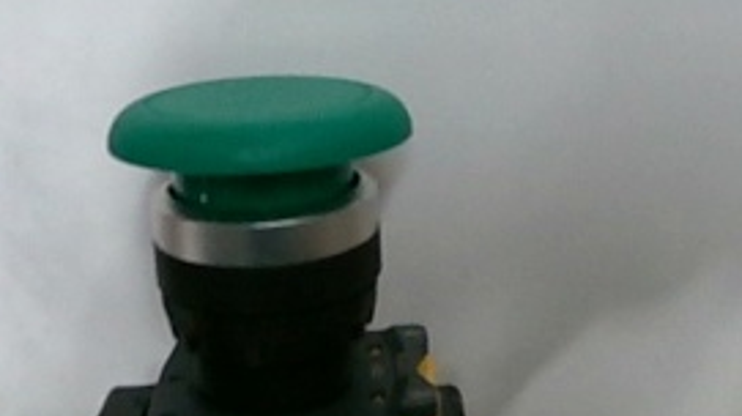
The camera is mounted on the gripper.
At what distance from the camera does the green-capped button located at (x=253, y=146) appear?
Approximately 130 millimetres.

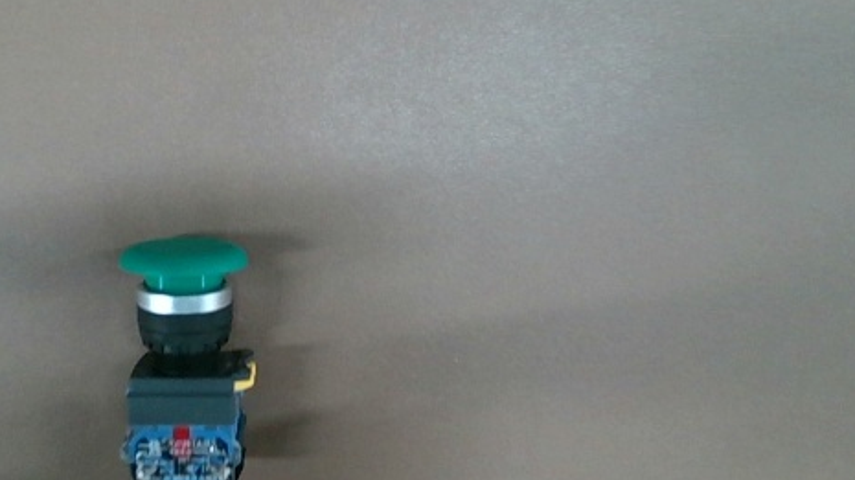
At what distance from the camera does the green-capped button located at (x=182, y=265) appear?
Approximately 221 millimetres.

